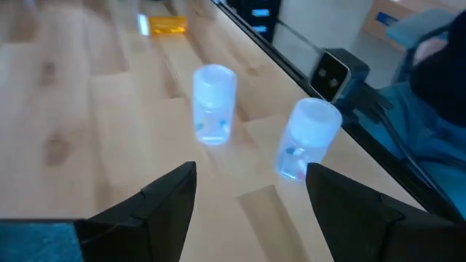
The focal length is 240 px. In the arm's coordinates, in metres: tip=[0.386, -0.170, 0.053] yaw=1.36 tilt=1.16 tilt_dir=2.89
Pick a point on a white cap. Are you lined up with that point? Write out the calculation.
White cap: pixel (214, 78)
Spot straight below the gripper: (241, 236)
Gap right in the image ≈ -0.025 m
Gap up in the image ≈ 0.087 m
Image right, in the arm's axes = (cos(yaw), sin(yaw)) = (cos(1.36), sin(1.36)) = (0.209, 0.978)
Image up, in the arm's axes = (-sin(yaw), cos(yaw)) = (-0.978, 0.209)
Move = gap right * image right + gap up * image up = -0.025 * (0.209, 0.978) + 0.087 * (-0.978, 0.209) = (-0.090, -0.006) m
New position = tip + move = (0.386, -0.170) + (-0.090, -0.006) = (0.296, -0.176) m
Length of the move = sqrt((-0.090)^2 + (-0.006)^2) = 0.090 m
Lined up (within 0.02 m)? 0.090 >= 0.02, so no
